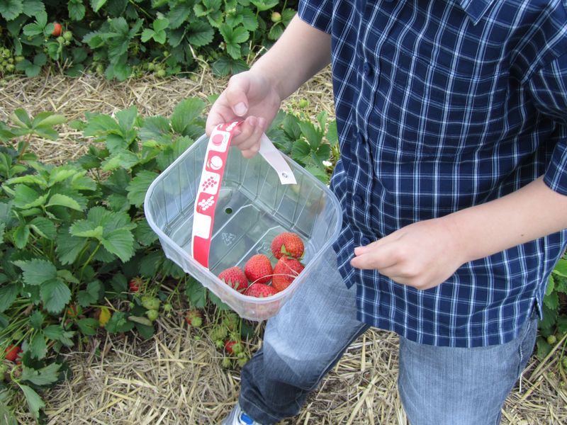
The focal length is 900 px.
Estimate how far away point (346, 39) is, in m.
0.792
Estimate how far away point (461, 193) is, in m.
0.765
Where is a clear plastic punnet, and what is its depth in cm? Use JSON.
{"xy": [242, 220], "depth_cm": 96.3}
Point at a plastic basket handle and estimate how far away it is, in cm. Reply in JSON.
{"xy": [216, 181], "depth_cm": 74.6}
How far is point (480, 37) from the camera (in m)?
0.667
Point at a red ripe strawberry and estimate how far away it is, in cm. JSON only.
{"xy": [285, 273], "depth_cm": 85.5}
